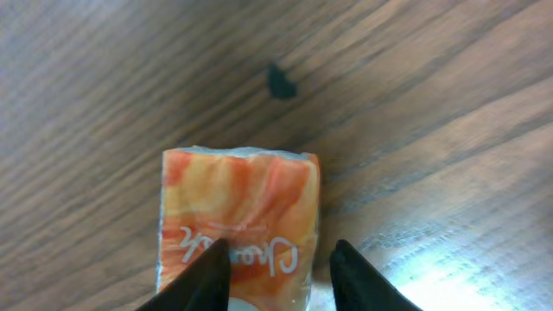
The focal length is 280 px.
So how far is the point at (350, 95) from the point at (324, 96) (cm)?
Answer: 1.0
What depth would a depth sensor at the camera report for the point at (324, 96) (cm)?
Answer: 11.0
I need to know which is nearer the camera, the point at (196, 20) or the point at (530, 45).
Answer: point at (530, 45)
